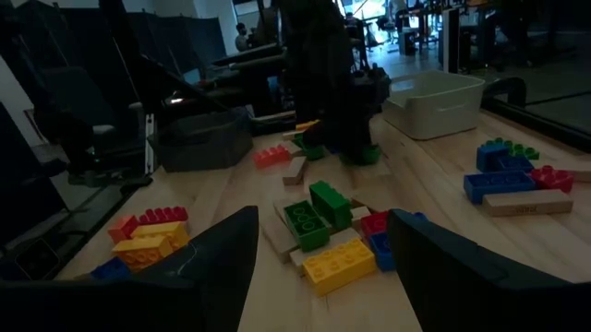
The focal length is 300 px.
Query: Which direction, right or left, would the green brick near (308, 230) need to go to end up on the other side of the blue brick near (510, 162) as seen by the camera?
Result: right
Query: After swapping the positions of the green brick near (308, 230) and the blue brick near (510, 162) in an editor, which side of the blue brick near (510, 162) is the green brick near (308, 230) on, right or left?
Result: right
Query: Is the blue block near (497, 183) farther from the right or left edge of the photo?
Result: left
